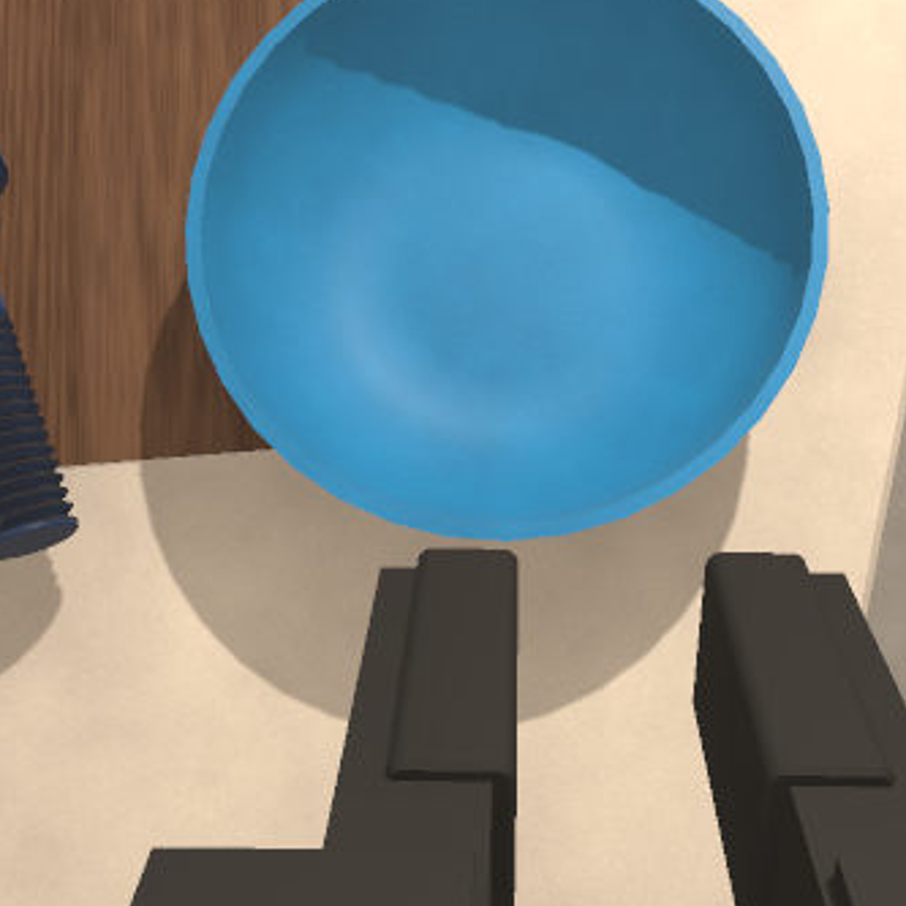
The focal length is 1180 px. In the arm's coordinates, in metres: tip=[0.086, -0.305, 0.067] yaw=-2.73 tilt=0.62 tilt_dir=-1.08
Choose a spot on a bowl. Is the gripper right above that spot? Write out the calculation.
Bowl: pixel (507, 235)
Spot straight below the gripper: (591, 640)
Gap right in the picture: about -0.019 m
Gap up in the picture: about 0.088 m
Picture right, in the arm's axes = (cos(yaw), sin(yaw)) = (cos(-2.73), sin(-2.73)) = (-0.916, -0.400)
Picture up, in the arm's axes = (-sin(yaw), cos(yaw)) = (0.400, -0.916)
Move = gap right * picture right + gap up * picture up = -0.019 * (-0.916, -0.400) + 0.088 * (0.400, -0.916) = (0.053, -0.073) m
New position = tip + move = (0.086, -0.305) + (0.053, -0.073) = (0.139, -0.378) m
Length of the move = sqrt(0.053^2 + (-0.073)^2) = 0.090 m
Lined up (within 0.02 m)? 0.090 >= 0.02, so no
